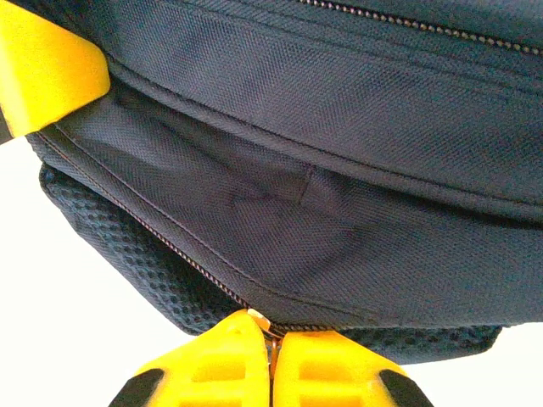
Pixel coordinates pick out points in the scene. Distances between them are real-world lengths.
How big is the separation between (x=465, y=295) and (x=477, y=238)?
15 mm

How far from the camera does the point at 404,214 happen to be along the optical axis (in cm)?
9.2

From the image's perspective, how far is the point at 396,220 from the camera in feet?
0.304

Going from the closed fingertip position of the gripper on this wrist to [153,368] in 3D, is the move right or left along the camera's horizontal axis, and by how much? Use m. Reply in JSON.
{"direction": "left", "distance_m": 0.024}

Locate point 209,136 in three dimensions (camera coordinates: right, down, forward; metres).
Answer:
(-0.021, -0.021, 0.106)

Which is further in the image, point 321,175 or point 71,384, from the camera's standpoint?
point 71,384

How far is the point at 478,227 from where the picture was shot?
0.284 feet

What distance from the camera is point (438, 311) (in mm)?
83

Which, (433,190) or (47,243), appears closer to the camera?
(433,190)

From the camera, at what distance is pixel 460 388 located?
0.488ft

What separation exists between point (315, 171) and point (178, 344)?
0.141 meters

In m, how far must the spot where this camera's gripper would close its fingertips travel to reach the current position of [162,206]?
0.048

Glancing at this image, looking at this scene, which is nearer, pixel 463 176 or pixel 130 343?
pixel 463 176

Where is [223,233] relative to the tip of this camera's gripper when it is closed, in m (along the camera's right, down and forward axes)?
(-0.015, -0.027, 0.003)

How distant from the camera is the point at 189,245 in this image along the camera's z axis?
0.313 ft

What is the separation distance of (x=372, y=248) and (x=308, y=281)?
20mm

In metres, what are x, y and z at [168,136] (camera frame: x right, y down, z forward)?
(-0.033, -0.021, 0.106)

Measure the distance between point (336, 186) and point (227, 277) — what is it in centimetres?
4.1

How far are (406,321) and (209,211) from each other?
2.43 inches

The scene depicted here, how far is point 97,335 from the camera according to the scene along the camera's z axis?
0.202 meters

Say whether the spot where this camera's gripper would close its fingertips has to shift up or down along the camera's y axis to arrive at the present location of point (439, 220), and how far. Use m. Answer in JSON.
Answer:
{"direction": "up", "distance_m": 0.031}

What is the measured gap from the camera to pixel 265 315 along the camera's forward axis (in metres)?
0.088

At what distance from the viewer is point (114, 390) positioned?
20.8 cm

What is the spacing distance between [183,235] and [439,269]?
0.229ft

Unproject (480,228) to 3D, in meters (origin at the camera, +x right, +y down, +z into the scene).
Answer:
(0.054, 0.007, 0.086)
